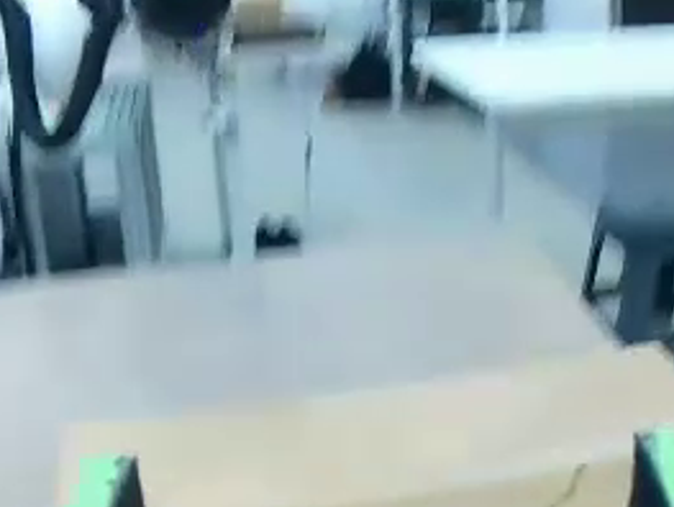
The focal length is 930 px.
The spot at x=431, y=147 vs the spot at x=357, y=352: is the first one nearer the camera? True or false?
false
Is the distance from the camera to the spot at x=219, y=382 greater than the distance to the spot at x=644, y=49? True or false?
false
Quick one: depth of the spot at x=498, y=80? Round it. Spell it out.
one hundred seventy-two centimetres
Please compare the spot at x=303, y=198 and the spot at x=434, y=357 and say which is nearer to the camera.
the spot at x=434, y=357
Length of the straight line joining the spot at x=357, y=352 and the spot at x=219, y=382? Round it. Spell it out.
twelve centimetres
